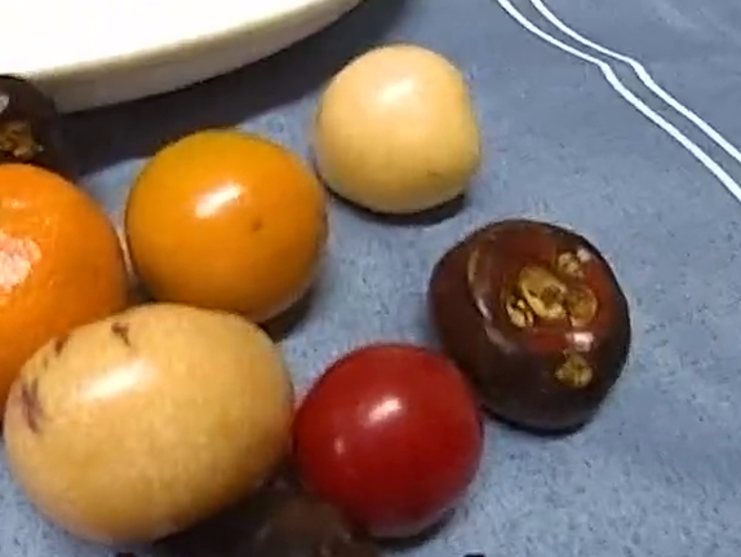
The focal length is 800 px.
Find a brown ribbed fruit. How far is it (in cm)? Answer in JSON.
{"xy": [531, 326], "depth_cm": 13.8}
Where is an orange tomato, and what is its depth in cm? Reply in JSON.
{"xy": [227, 222], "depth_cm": 13.8}
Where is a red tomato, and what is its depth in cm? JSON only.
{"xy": [389, 442], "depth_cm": 11.6}
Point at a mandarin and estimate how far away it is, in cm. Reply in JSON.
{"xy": [1, 287], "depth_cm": 12.1}
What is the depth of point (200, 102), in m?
0.197
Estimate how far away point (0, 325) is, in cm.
12.1
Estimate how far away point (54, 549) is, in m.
0.127
